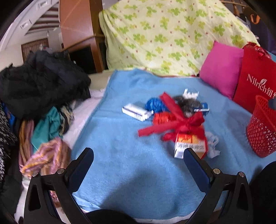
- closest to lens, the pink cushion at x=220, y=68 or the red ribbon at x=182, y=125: The red ribbon
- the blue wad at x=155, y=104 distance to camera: 0.38 m
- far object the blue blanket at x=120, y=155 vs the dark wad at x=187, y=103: The dark wad
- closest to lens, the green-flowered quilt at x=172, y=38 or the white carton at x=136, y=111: The white carton
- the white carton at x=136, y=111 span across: 0.05 m
